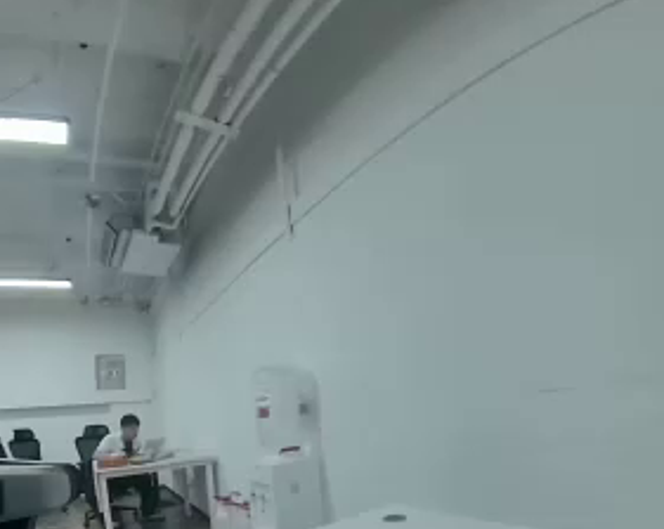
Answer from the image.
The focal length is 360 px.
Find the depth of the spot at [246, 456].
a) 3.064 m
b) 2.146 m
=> b
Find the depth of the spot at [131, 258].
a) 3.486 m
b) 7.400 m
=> a
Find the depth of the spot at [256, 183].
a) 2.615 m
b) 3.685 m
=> a
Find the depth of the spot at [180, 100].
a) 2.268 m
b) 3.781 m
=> a
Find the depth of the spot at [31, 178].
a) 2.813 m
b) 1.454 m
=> a
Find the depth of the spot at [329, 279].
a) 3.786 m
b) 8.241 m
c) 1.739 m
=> c
